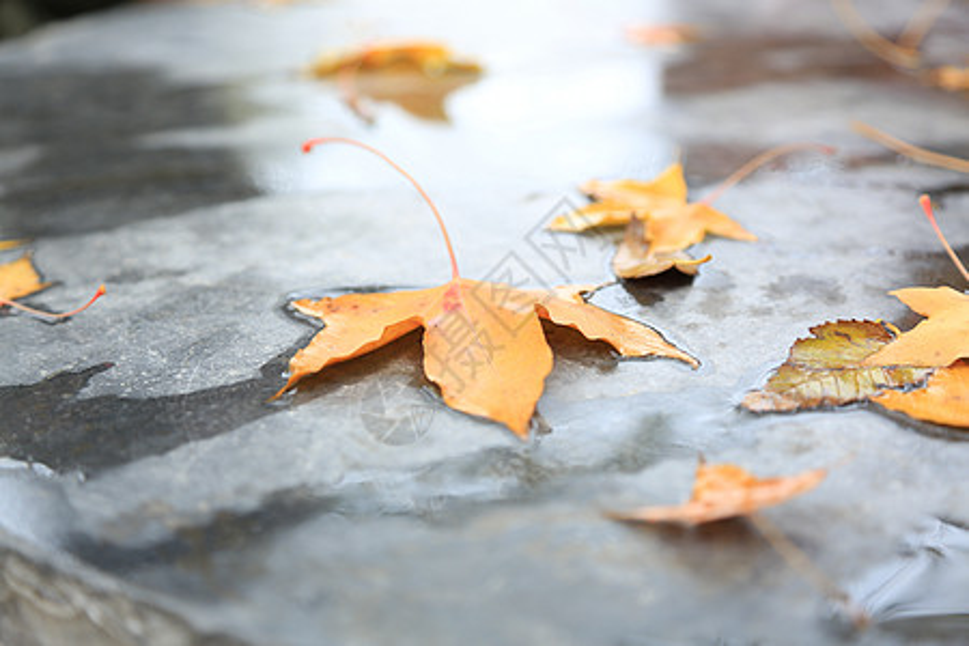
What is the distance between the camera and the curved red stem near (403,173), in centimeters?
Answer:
Around 28.2 cm.
